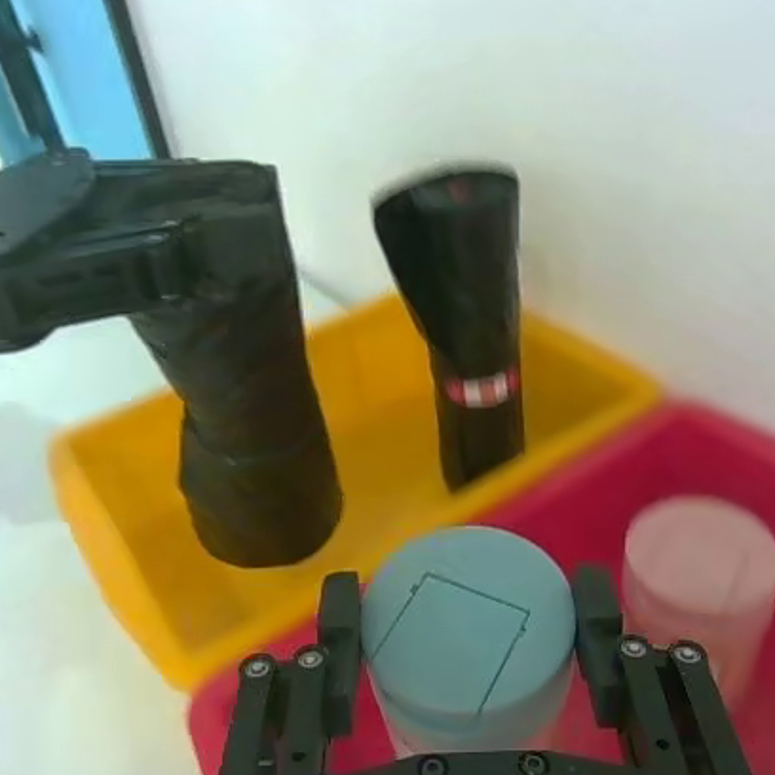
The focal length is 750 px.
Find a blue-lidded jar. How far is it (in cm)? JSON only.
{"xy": [466, 629], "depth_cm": 15.1}
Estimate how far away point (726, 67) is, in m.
0.263
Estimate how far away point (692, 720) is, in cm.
12.5
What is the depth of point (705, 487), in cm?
33.2
